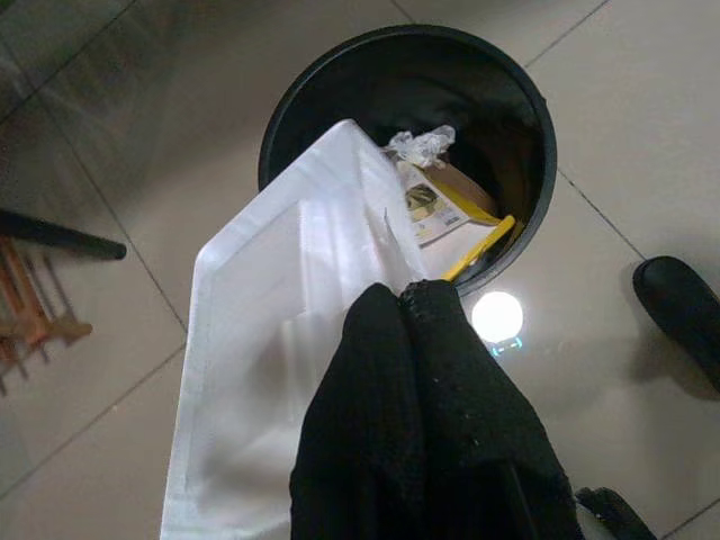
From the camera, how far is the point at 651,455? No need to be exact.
22 in
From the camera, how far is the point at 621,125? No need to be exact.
24 in
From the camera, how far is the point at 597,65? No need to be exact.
25 in
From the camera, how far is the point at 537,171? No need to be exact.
15 in
